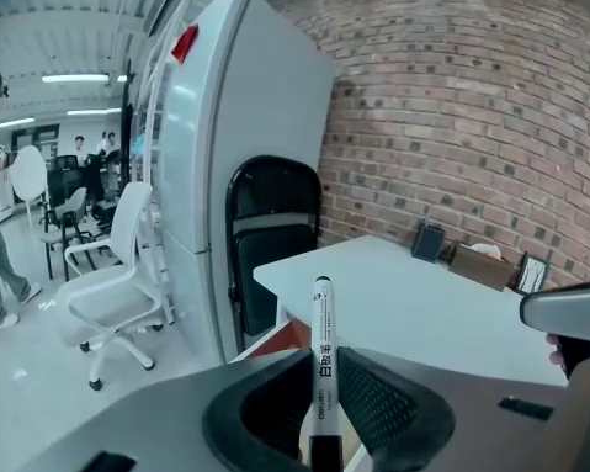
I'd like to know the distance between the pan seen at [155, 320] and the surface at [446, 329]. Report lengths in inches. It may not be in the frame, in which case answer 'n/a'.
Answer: n/a
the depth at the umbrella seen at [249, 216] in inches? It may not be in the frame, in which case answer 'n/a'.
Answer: n/a
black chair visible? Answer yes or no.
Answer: Yes
